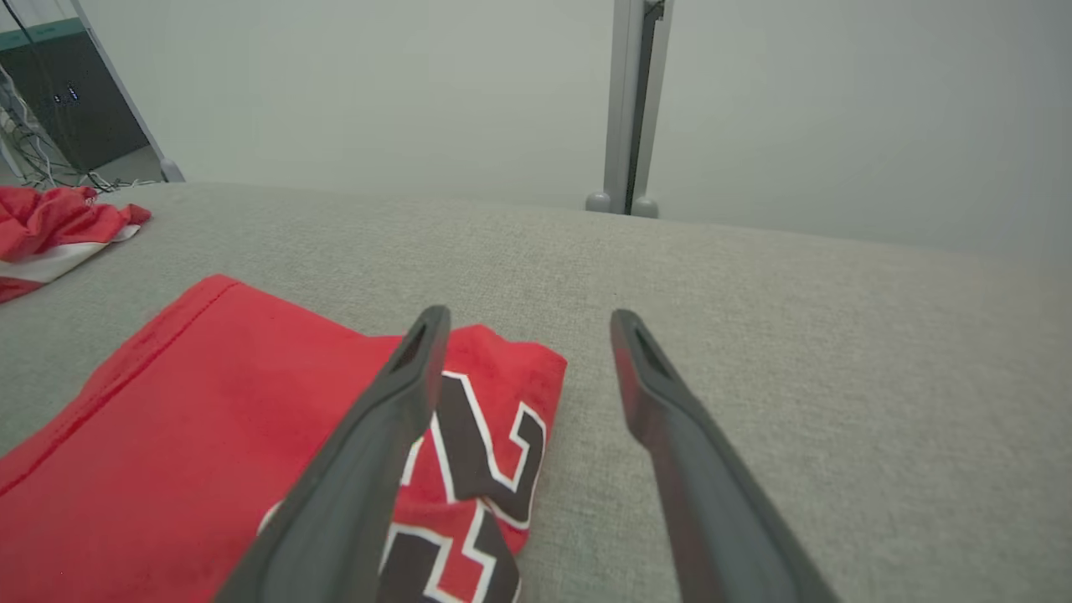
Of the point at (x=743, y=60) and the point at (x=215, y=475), the point at (x=743, y=60) is higher.
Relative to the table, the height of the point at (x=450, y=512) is 1.3 inches.
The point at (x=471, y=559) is 1.1 inches above the table.
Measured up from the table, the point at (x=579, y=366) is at 0.0 inches.
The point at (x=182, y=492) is 1.3 inches above the table.
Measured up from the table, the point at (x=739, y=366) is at 0.0 inches.
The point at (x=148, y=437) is 1.1 inches above the table.
